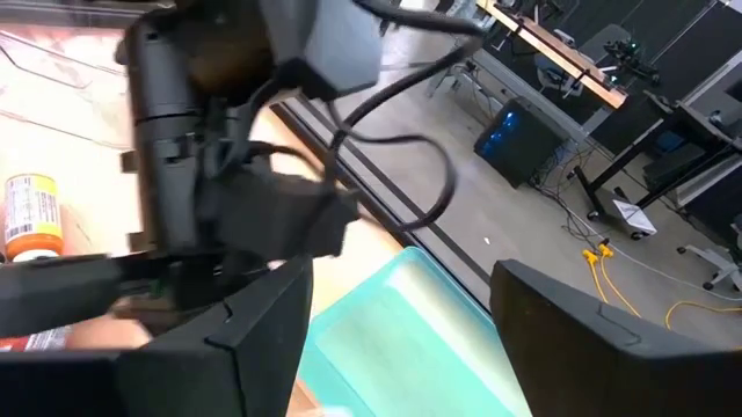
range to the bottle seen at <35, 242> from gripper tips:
13.0 inches
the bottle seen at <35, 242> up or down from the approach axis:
down
